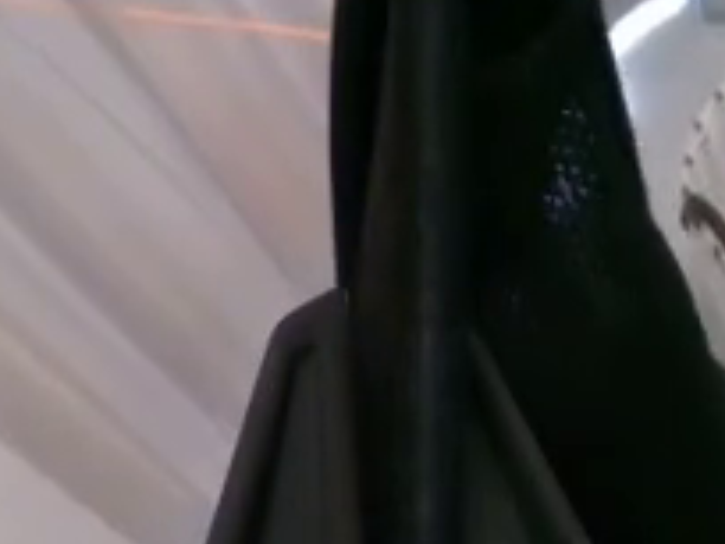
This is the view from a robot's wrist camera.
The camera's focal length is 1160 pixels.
[request] Is the gap between the camera and the point at (122, 264) smaller than 2 m? Write 1 for yes and 0 for no.
[reply] 1
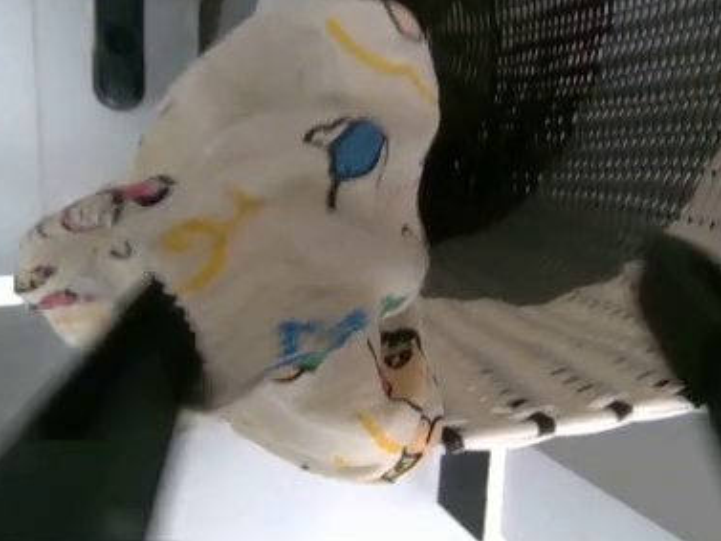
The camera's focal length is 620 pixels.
[request] Is the gap between the camera and the point at (534, 71) smaller than 0.94 m? Write 1 for yes and 0 for no.
[reply] 1
